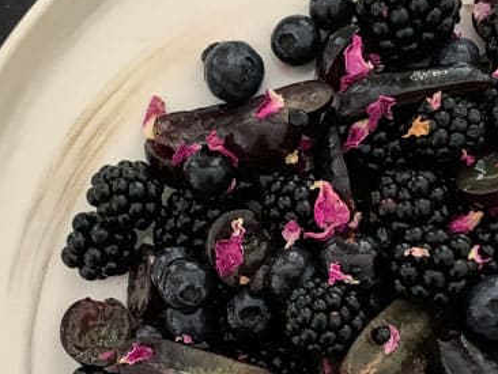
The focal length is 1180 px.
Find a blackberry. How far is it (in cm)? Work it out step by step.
Pixel: (407, 12)
Edge pixels: (358, 19), (459, 6)
Size in pixels = sqrt((459 - 358)^2 + (19 - 6)^2) = 102 px
Real size: about 2.2 cm
Depth = focal length * real size / size in pixels = 1180 * 2.2 / 102 = 25.5 cm
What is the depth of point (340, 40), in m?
0.266
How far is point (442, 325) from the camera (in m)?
0.260
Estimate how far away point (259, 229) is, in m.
0.263
